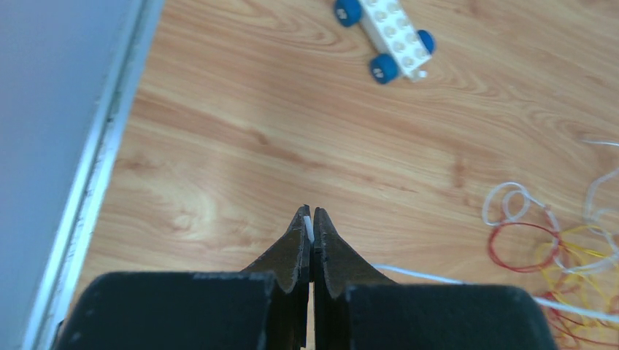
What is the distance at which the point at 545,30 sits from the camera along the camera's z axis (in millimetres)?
358

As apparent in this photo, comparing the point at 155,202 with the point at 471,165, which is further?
the point at 471,165

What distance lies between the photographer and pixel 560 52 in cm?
36.3

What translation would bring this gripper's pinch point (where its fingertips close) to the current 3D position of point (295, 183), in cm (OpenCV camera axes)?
(-1.7, -1.2, 14.9)

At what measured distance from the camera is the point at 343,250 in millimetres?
95

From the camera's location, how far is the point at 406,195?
32.3cm

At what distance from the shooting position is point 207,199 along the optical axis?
0.28 metres

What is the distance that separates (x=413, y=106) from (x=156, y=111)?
245mm

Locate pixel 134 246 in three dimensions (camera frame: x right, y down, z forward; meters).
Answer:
(-0.156, 0.059, 0.270)

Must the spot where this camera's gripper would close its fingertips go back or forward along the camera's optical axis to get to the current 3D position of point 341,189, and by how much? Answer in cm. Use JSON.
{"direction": "forward", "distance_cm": 15.9}

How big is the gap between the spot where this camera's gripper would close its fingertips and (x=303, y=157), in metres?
0.15

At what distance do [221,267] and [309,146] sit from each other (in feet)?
0.45

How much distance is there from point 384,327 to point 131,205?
0.29 meters

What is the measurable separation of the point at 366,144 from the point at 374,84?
6.1 cm

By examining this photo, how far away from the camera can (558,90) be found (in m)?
0.36

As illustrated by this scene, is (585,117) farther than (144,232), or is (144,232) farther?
(585,117)

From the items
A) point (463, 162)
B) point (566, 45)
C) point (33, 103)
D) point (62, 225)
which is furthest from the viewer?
point (566, 45)

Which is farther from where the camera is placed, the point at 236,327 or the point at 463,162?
the point at 463,162

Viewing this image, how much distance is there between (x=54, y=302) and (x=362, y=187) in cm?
28.7

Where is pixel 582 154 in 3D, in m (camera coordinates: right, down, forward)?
(0.318, -0.028, 0.371)

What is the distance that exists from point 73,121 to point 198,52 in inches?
4.62

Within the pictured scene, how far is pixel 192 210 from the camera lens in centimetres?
27.9

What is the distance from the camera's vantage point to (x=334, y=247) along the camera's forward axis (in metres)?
0.10

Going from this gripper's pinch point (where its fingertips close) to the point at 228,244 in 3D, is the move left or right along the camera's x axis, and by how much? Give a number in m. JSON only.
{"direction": "left", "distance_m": 0.077}

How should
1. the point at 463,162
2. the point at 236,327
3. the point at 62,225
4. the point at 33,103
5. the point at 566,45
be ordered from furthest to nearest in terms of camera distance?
the point at 566,45
the point at 463,162
the point at 62,225
the point at 33,103
the point at 236,327

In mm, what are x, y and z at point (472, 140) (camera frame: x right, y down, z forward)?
(170, -41, 339)

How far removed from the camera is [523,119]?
35.2cm
